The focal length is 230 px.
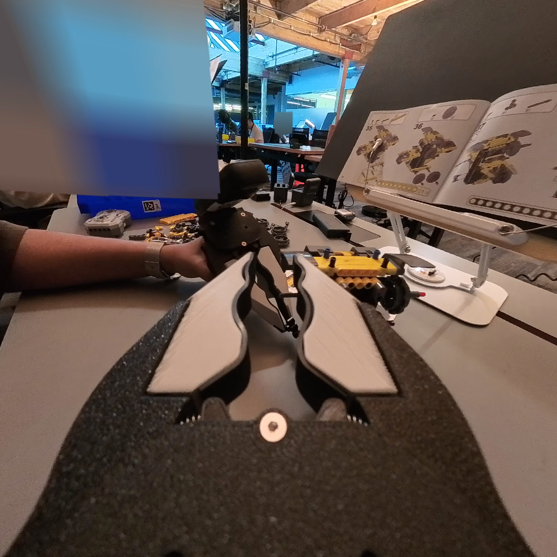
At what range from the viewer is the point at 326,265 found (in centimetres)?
19.7

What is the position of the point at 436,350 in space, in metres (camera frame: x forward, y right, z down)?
(0.286, 0.194, 0.088)

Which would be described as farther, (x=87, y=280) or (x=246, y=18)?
(x=246, y=18)

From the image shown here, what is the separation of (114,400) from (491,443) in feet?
0.943

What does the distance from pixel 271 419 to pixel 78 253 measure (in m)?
0.385

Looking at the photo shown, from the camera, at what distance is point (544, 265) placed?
87.71 inches

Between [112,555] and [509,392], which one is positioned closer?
[112,555]

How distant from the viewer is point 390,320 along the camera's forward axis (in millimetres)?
312

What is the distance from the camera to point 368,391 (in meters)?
0.064

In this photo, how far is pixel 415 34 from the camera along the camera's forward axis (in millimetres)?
371

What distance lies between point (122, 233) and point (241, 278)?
1.744ft

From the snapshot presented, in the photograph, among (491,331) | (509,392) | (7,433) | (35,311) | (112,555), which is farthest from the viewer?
(491,331)

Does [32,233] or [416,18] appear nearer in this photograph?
[32,233]

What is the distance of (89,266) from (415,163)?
486 mm

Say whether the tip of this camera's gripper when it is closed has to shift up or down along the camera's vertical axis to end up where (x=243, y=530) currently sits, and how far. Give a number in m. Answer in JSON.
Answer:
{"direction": "down", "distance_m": 0.056}

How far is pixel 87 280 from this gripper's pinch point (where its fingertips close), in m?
0.334

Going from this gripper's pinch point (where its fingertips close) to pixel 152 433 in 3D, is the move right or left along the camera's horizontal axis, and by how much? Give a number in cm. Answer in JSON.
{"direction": "left", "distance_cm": 2.9}

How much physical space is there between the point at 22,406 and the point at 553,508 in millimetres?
423

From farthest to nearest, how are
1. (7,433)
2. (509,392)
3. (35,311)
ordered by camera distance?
1. (35,311)
2. (509,392)
3. (7,433)

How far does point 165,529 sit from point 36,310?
39.4cm

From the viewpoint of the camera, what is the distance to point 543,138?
0.237 m

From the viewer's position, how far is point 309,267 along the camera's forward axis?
0.118 meters

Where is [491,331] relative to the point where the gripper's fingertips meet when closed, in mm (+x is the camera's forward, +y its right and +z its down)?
(168, 293, 87)

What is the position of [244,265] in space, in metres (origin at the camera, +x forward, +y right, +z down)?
(0.121, -0.018, -0.007)

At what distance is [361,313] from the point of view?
8.9 centimetres

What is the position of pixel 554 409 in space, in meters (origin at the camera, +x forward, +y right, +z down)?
(0.230, 0.272, 0.129)

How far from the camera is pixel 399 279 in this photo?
8.82 inches
